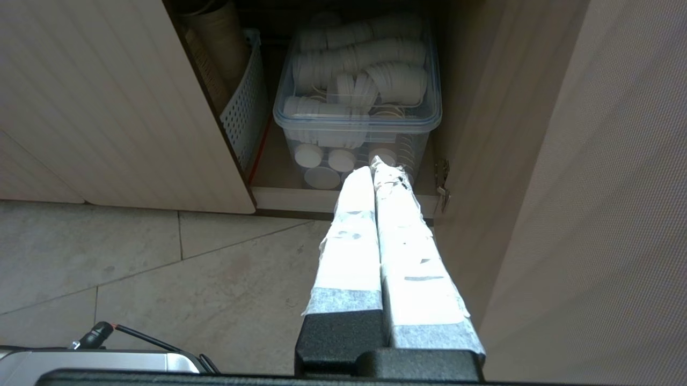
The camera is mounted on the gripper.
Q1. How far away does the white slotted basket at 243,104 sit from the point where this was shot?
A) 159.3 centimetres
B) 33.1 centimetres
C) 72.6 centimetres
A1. C

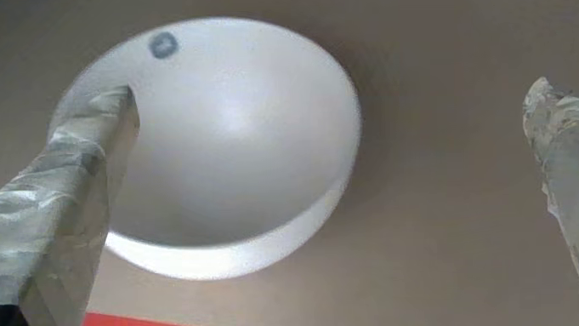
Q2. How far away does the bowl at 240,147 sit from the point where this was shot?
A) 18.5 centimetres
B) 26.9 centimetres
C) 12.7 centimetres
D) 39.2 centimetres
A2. B

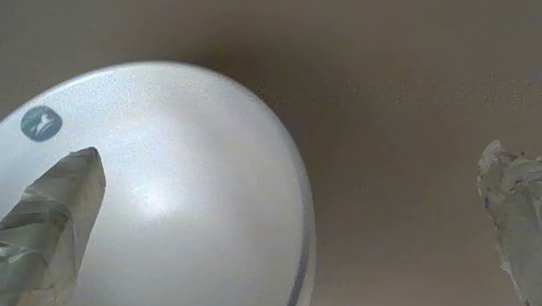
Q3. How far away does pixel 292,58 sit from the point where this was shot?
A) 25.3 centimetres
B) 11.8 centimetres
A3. A

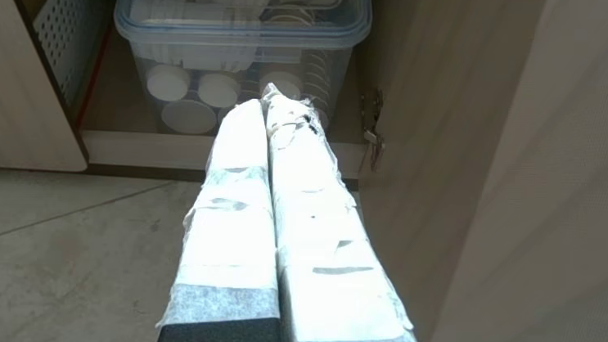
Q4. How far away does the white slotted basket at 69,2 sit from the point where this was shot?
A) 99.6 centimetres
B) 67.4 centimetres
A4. B

